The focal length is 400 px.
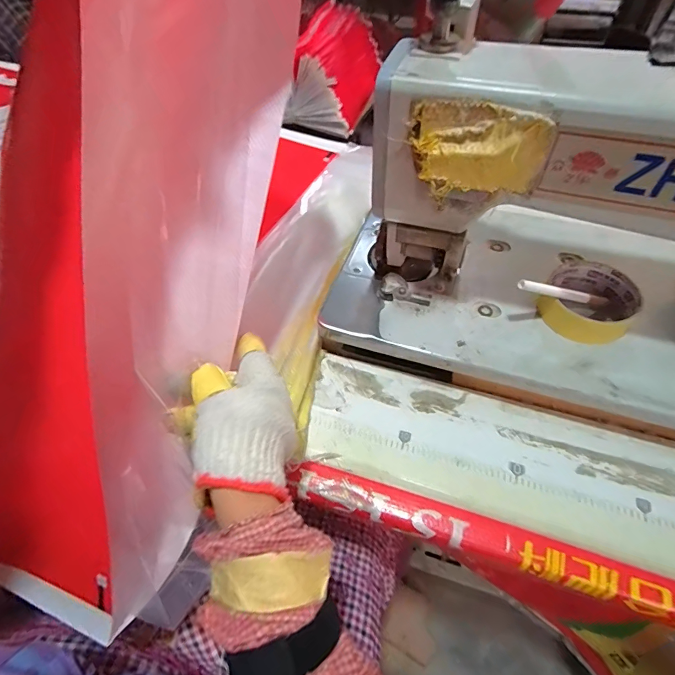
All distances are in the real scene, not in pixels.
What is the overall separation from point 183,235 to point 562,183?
0.271 meters

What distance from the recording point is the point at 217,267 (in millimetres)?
309

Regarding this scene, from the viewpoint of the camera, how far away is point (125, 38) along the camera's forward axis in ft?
0.755

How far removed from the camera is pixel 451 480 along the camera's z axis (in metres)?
0.351

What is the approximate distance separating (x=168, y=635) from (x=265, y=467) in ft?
0.821

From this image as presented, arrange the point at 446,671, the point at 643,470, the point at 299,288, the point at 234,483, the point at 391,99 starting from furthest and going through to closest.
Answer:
the point at 446,671
the point at 299,288
the point at 643,470
the point at 391,99
the point at 234,483

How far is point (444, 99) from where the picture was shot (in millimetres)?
263

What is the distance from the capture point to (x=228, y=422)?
0.846 feet

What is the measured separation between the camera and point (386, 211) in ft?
1.143

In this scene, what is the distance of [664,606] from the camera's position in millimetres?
293

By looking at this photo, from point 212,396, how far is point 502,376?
24.8 centimetres

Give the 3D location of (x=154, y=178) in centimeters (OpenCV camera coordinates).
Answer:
(-12.5, -10.8, 27.5)

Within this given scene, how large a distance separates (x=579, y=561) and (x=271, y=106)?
0.413 metres

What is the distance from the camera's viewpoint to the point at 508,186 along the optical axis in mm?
288

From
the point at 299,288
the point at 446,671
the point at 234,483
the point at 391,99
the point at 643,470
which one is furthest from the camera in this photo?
the point at 446,671

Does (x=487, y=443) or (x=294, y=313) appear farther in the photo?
(x=294, y=313)

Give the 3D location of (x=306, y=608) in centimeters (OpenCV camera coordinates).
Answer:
(-1.7, 15.0, 22.3)

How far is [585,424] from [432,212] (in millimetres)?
247

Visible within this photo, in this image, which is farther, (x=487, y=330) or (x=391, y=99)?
(x=487, y=330)

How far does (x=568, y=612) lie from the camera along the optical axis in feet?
1.816

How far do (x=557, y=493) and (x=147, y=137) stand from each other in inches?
16.33

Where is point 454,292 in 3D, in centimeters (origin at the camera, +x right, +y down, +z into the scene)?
(12.1, -4.6, 41.5)
